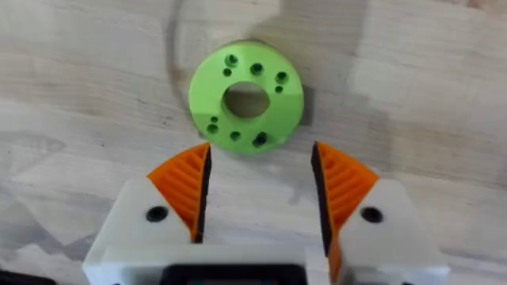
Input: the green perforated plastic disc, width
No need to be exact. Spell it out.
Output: Nine centimetres
